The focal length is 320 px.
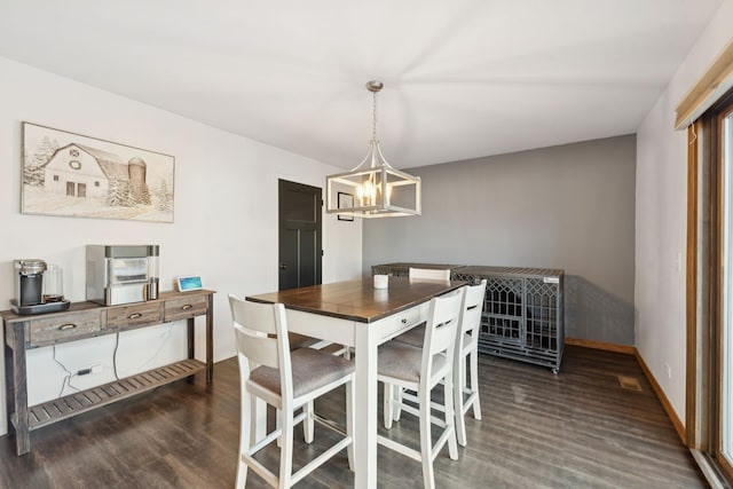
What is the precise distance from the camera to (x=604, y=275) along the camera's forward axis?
142 inches

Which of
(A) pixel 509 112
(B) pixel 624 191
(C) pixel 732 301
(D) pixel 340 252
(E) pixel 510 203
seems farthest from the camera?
(D) pixel 340 252

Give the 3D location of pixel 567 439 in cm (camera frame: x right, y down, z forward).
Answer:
(126, 122, 202)

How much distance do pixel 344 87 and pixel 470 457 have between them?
8.50 ft

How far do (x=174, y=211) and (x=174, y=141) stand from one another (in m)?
0.64

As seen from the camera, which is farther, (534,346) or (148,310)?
(534,346)

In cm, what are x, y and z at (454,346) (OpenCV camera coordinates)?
(51, 60, 189)

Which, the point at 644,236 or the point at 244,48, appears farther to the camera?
the point at 644,236

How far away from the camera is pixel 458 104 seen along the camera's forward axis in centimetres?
272

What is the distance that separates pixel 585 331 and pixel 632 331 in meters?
0.42

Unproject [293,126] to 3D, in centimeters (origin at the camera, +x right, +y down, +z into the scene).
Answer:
(-73, -118, 322)

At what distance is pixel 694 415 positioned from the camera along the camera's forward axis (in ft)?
6.07

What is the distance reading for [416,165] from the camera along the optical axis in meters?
4.80

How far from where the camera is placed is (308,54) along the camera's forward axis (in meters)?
2.01

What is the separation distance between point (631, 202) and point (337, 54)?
3.44m

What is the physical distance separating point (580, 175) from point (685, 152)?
5.89ft

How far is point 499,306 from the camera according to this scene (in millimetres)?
3428

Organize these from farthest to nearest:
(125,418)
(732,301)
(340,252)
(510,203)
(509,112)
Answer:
(340,252)
(510,203)
(509,112)
(125,418)
(732,301)

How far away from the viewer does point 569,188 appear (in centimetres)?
379

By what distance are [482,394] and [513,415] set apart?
34 centimetres

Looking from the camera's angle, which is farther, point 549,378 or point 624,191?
point 624,191

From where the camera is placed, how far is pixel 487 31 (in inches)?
70.1

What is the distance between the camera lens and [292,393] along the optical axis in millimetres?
1441
